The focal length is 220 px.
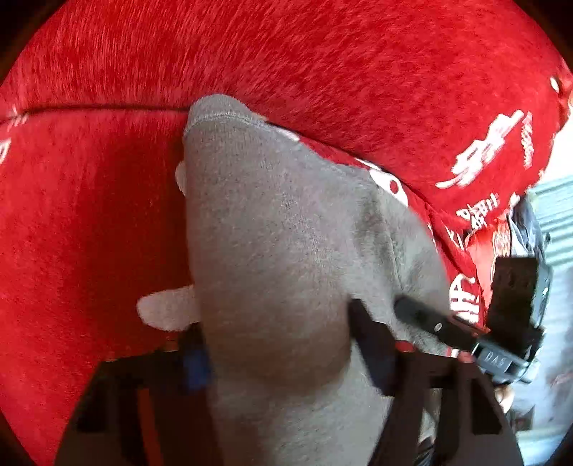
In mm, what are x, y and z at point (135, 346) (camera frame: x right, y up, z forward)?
(-86, -57, 94)

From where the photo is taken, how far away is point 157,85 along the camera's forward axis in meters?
0.103

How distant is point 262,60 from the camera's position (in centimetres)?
10.4

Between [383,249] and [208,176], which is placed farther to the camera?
[383,249]

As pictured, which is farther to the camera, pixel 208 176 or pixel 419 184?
pixel 419 184

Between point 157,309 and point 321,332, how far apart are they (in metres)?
0.086

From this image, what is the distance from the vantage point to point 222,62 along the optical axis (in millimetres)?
100

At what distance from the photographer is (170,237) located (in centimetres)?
12.4

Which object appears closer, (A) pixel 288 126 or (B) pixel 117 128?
(B) pixel 117 128

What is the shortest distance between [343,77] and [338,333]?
16.2 centimetres

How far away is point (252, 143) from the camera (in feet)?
0.376

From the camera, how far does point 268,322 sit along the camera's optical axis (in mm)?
87

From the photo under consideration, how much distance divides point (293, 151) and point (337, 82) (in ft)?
0.214

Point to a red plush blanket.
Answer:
(90,215)

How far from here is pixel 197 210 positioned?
0.101 metres

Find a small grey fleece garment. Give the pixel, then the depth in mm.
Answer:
(279,222), 105 mm

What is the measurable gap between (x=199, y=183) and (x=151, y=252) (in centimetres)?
5.3

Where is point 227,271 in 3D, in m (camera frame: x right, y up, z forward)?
(-0.026, -0.011, 0.091)

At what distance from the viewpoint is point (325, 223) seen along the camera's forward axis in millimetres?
131
